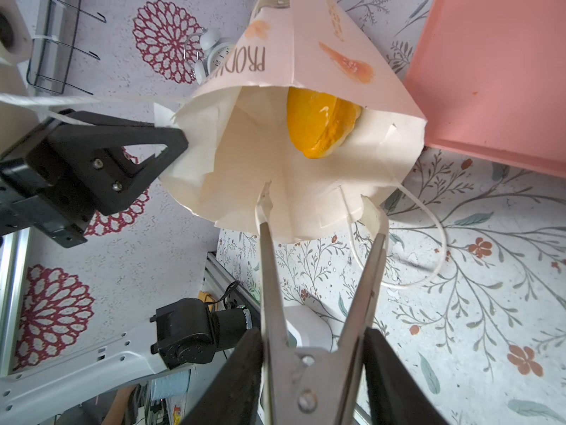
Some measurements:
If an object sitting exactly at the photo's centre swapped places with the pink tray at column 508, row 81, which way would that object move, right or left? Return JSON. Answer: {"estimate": "right"}
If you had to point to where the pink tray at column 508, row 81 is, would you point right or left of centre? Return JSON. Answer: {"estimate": "right"}
